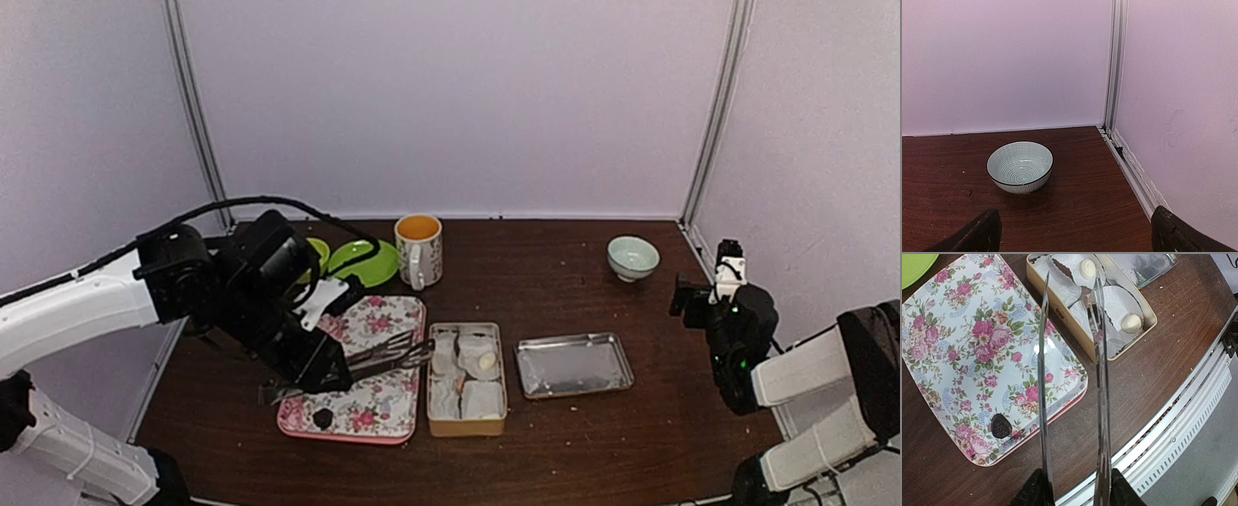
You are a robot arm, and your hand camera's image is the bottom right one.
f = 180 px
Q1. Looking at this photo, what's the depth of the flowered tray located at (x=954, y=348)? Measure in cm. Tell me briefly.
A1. The distance between the lens and the flowered tray located at (x=954, y=348) is 21 cm.

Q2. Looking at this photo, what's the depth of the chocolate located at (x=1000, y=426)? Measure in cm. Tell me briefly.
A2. The distance between the lens and the chocolate located at (x=1000, y=426) is 22 cm.

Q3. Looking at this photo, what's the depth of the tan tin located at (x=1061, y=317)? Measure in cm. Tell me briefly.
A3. The distance between the lens and the tan tin located at (x=1061, y=317) is 24 cm.

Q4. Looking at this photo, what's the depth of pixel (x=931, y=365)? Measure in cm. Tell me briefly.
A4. The distance between the lens and pixel (x=931, y=365) is 20 cm.

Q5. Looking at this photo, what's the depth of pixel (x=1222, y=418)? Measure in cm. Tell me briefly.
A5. The distance between the lens and pixel (x=1222, y=418) is 36 cm.

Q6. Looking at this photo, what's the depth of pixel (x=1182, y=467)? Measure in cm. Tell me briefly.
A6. The distance between the lens and pixel (x=1182, y=467) is 32 cm.

